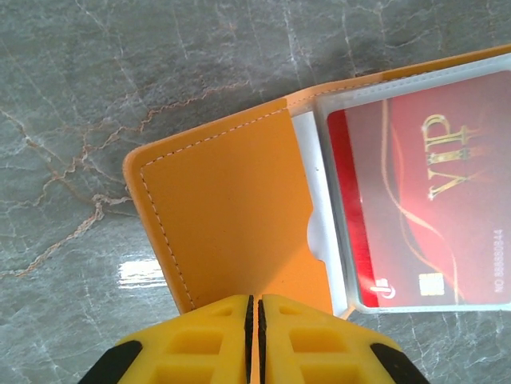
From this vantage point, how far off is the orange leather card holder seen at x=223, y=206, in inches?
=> 3.6 in
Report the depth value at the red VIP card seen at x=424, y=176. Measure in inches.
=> 4.2 in
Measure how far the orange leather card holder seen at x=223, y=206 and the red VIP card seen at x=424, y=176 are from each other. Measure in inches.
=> 2.7 in
